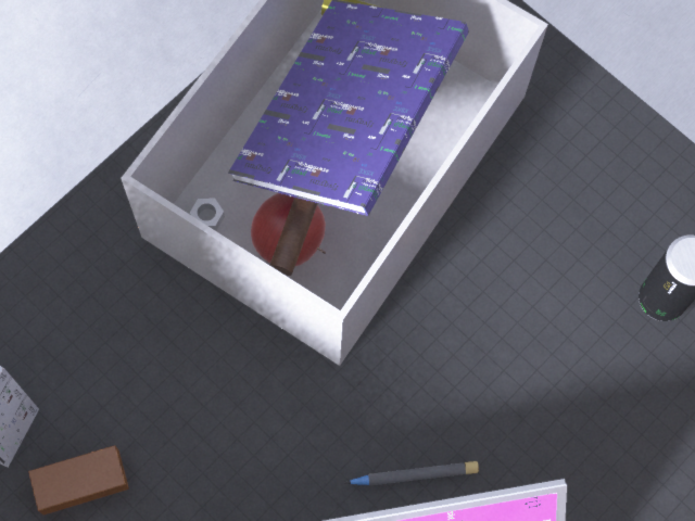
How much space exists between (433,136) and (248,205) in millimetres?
223

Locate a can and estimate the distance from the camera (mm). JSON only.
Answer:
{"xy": [679, 278], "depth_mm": 1370}

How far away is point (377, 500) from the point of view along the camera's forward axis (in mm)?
1423

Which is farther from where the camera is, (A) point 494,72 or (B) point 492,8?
(A) point 494,72

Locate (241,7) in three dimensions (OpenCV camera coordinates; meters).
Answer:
(-0.176, -0.421, 2.296)

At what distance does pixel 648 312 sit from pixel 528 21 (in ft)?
1.103

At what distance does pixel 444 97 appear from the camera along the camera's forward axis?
1570 mm

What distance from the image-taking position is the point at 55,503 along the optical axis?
1385 millimetres

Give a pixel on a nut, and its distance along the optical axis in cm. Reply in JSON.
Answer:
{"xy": [209, 205], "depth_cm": 151.0}

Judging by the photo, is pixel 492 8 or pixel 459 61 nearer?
pixel 492 8

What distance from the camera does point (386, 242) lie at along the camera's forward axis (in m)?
1.512

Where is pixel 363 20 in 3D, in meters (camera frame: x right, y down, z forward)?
(0.016, -0.252, 1.447)

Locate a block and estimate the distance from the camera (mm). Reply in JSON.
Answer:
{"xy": [78, 480], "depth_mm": 1393}

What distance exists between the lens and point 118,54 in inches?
89.08

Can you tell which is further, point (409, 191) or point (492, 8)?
point (409, 191)

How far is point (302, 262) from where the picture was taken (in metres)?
1.462

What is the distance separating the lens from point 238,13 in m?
2.292

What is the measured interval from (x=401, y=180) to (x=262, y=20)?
0.788 ft

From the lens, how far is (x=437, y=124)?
155.9cm

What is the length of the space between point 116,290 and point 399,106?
0.374 meters
